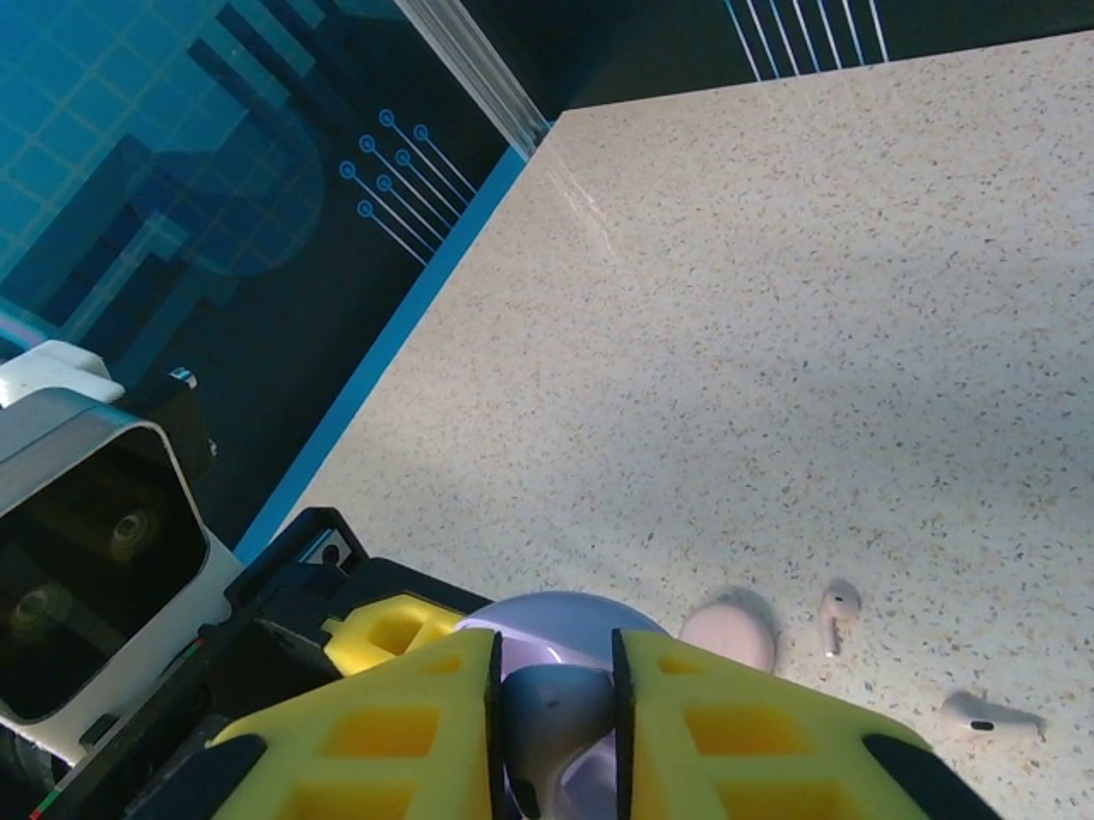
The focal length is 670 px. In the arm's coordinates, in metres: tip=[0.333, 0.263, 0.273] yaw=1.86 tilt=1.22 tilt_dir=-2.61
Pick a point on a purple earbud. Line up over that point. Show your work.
Purple earbud: at (554, 726)
Going straight down, the gripper lands at: (559, 665)
Offset right in the image ~ 0.003 m
Offset up in the image ~ -0.009 m
Image right, in the arm's axes = (cos(yaw), sin(yaw)) = (cos(1.86), sin(1.86)) = (-0.285, 0.958)
Image up, in the arm's axes = (-sin(yaw), cos(yaw)) = (-0.958, -0.285)
Move = offset right * image right + offset up * image up = 0.003 * (-0.285, 0.958) + (-0.009) * (-0.958, -0.285) = (0.008, 0.005) m
Goal = tip + move = (0.333, 0.263) + (0.008, 0.005) = (0.341, 0.268) m
Distance to move = sqrt(0.008**2 + 0.005**2) = 0.009 m
Already lined up (within 0.02 m)? 0.009 < 0.02, so yes
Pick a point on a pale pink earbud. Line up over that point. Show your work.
Pale pink earbud: at (836, 615)
Going straight down, the gripper lands at: (559, 665)
Offset right in the image ~ -0.007 m, after correcting for the viewing angle (in raw pixels, the point is right of the landing spot)
Offset up in the image ~ 0.096 m
Image right, in the arm's axes = (cos(yaw), sin(yaw)) = (cos(1.86), sin(1.86)) = (-0.285, 0.958)
Image up, in the arm's axes = (-sin(yaw), cos(yaw)) = (-0.958, -0.285)
Move = offset right * image right + offset up * image up = -0.007 * (-0.285, 0.958) + 0.096 * (-0.958, -0.285) = (-0.090, -0.034) m
Goal = tip + move = (0.333, 0.263) + (-0.090, -0.034) = (0.243, 0.229) m
Distance to move = sqrt((-0.090)**2 + (-0.034)**2) = 0.096 m
Already lined up (within 0.02 m)? 0.096 >= 0.02, so no
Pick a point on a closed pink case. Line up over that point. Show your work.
Closed pink case: at (734, 632)
Going straight down, the gripper lands at: (559, 665)
Offset right in the image ~ -0.053 m, after correcting for the viewing angle (in raw pixels, the point is right of the landing spot)
Offset up in the image ~ 0.094 m
Image right, in the arm's axes = (cos(yaw), sin(yaw)) = (cos(1.86), sin(1.86)) = (-0.285, 0.958)
Image up, in the arm's axes = (-sin(yaw), cos(yaw)) = (-0.958, -0.285)
Move = offset right * image right + offset up * image up = -0.053 * (-0.285, 0.958) + 0.094 * (-0.958, -0.285) = (-0.075, -0.078) m
Goal = tip + move = (0.333, 0.263) + (-0.075, -0.078) = (0.258, 0.185) m
Distance to move = sqrt((-0.075)**2 + (-0.078)**2) = 0.108 m
Already lined up (within 0.02 m)? 0.108 >= 0.02, so no
